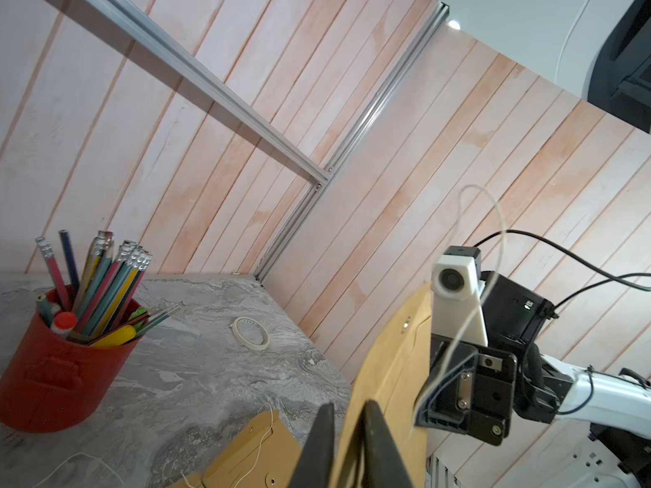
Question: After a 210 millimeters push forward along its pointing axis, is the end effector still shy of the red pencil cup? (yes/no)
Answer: No

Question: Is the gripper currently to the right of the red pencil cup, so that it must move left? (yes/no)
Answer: Yes

